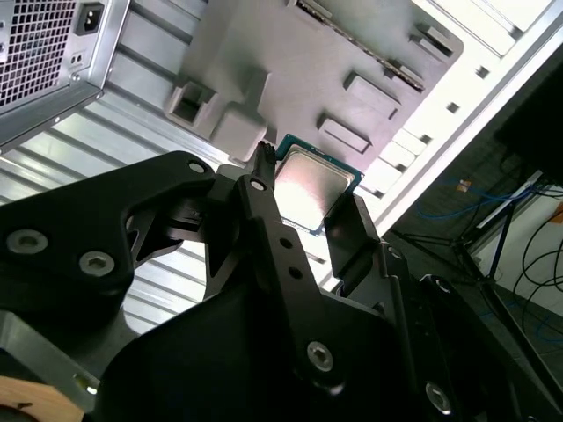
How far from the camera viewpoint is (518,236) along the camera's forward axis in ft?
4.309

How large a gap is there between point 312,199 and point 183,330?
0.095 m

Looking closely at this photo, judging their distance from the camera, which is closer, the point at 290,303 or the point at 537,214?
the point at 290,303

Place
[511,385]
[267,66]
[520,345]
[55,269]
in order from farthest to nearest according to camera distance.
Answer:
[520,345] > [267,66] > [511,385] > [55,269]

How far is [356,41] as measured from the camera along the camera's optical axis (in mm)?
311

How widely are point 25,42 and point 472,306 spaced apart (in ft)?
6.360

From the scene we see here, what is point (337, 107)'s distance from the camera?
0.348 meters

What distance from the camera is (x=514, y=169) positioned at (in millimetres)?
1321

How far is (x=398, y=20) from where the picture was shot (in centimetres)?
30.6

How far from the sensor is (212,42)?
0.319 metres

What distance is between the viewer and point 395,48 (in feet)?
1.043

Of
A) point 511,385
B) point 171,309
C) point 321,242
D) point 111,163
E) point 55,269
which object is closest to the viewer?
point 55,269

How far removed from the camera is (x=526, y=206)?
1231 millimetres

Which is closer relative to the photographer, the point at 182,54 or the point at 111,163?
the point at 182,54

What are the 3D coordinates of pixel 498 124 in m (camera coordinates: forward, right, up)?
(1.225, 0.773, 0.298)

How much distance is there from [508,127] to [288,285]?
1.424 meters

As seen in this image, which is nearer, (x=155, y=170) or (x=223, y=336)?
(x=223, y=336)

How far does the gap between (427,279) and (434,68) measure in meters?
0.276

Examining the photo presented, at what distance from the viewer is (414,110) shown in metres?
0.348

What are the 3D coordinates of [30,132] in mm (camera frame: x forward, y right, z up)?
(245, -178, 54)

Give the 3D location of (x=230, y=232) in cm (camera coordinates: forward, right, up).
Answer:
(11.1, -1.6, -0.8)

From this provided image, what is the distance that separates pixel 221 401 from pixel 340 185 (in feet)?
0.345

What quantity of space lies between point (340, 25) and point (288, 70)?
2.40 inches
